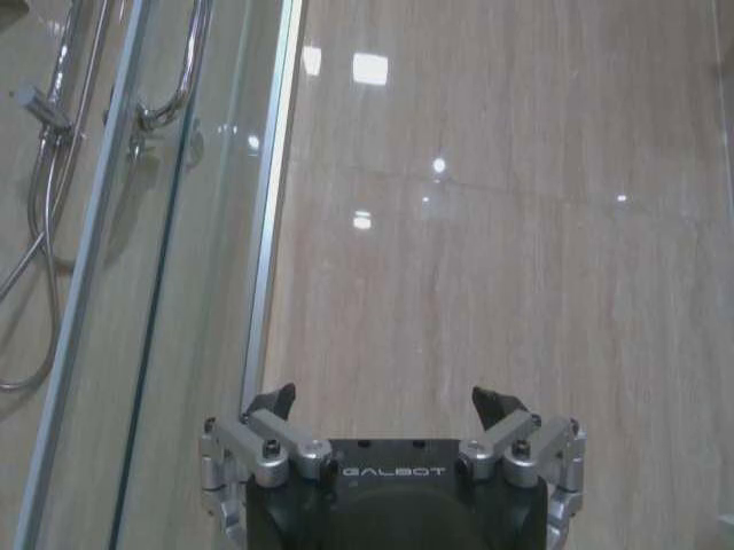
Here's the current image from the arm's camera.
The real-world distance between pixel (560, 175) and pixel (587, 393) is approximately 10.1 in.
In camera coordinates, pixel (560, 175) has a depth of 23.5 in.
In camera coordinates, pixel (587, 393) has a depth of 21.6 in.
Pixel (490, 116) and pixel (556, 147) sit about 4.5 in from each other.
Pixel (526, 155) sits 23.7 in from the camera.
